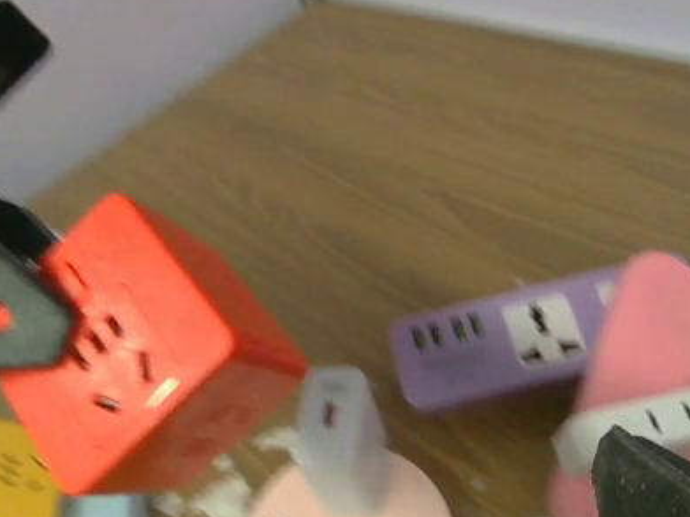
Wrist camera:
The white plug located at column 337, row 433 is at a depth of 30.2 cm.
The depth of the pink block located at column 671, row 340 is 32.5 cm.
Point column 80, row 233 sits 17.8 cm from the camera.
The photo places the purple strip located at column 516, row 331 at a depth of 36.9 cm.
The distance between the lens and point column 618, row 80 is 56.5 cm.
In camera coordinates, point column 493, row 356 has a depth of 36.6 cm.
